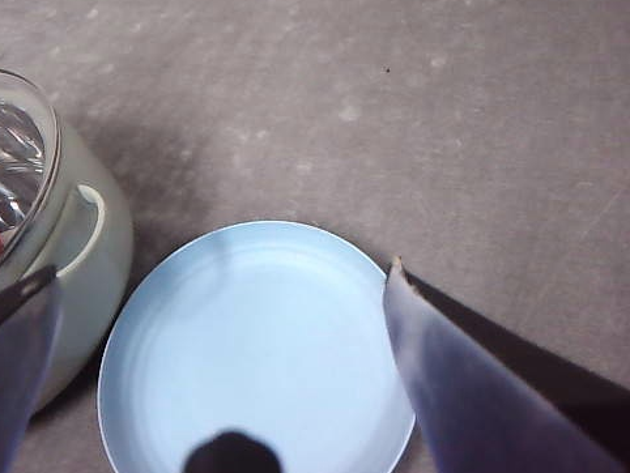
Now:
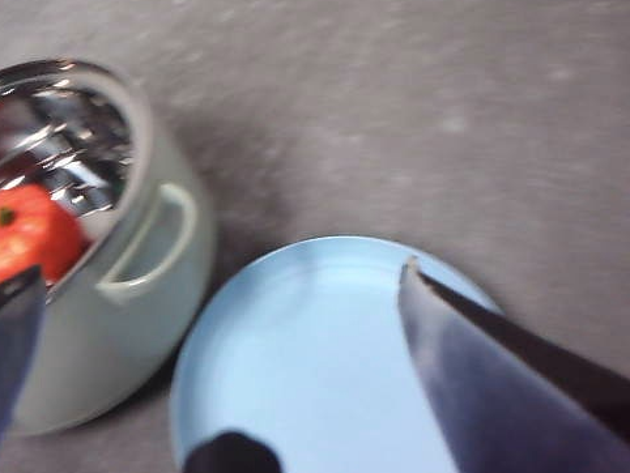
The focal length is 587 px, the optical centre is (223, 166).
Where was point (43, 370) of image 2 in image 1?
out of view
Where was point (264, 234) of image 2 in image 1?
[181, 229]
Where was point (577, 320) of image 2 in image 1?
[458, 277]
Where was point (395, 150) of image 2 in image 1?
[298, 141]
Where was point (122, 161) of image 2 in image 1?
[37, 170]
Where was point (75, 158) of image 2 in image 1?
out of view
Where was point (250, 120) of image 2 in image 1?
[164, 124]
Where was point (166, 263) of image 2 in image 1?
[78, 257]
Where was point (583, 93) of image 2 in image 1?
[457, 77]
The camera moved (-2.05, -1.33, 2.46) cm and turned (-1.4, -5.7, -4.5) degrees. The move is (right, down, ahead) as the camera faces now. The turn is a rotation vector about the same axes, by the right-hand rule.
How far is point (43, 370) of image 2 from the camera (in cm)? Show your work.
Match in image 1: out of view, so can't triangulate
Depth ≈ 31.9 cm
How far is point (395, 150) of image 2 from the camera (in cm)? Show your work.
Match in image 1: (298, 141)
Lens distortion: small
Without the rotation = (298, 141) rotated by (1.4, 5.7, 4.5) degrees = (361, 134)
Parallax in x = 361 - 395 = -34 px
Pixels from centre = 361 - 223 = 138 px
Depth = (focal length · move right - pixels from centre · move ahead) / parallax = (587 · (-2.05) - 138 · 2.46) / (-34) = (-1203.35 - 339.48) / (-34) = -1542.83 / (-34) = 45.4 cm
